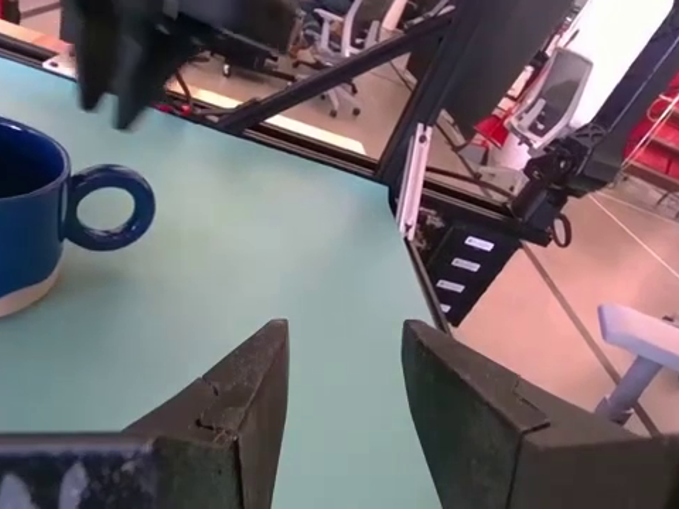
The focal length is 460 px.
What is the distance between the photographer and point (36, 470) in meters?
0.034

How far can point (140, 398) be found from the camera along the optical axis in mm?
255

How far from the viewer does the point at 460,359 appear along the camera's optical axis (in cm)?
8.4

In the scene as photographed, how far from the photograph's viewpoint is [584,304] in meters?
2.766

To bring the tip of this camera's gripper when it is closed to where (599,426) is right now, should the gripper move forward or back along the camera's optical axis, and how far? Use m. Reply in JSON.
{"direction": "back", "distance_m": 0.047}

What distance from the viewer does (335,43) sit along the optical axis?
3.642m

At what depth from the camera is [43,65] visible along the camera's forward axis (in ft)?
1.677

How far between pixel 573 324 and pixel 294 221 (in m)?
2.487

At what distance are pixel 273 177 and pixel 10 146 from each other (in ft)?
0.974

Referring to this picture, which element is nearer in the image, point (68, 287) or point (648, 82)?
point (68, 287)

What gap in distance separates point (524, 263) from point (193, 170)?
9.109 feet

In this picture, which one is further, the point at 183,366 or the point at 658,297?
the point at 658,297

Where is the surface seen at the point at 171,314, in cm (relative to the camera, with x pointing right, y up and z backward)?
(-11.8, -4.2, -31.3)

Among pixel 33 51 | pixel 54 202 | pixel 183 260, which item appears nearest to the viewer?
pixel 54 202

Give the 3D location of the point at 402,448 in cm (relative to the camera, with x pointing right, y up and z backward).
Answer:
(4.1, -12.9, -30.5)

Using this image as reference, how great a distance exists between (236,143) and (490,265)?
42.3 cm

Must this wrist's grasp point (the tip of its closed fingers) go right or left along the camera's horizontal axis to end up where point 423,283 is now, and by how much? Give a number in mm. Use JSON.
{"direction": "right", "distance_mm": 85}

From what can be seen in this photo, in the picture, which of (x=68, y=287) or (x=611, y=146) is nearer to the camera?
(x=68, y=287)

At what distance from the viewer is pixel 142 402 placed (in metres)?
0.254

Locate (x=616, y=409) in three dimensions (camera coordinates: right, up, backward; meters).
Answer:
(0.464, -0.261, -0.800)

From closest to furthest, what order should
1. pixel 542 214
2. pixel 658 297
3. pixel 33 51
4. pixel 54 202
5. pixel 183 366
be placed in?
pixel 54 202 → pixel 183 366 → pixel 33 51 → pixel 542 214 → pixel 658 297

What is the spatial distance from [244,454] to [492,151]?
15.099ft

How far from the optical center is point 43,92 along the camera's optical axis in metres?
0.478

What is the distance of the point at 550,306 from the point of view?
262.0 centimetres

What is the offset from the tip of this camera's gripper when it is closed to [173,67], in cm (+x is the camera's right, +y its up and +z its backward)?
(-9.7, 12.7, -14.6)

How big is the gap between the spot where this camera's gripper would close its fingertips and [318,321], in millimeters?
265

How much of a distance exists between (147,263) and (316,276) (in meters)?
0.147
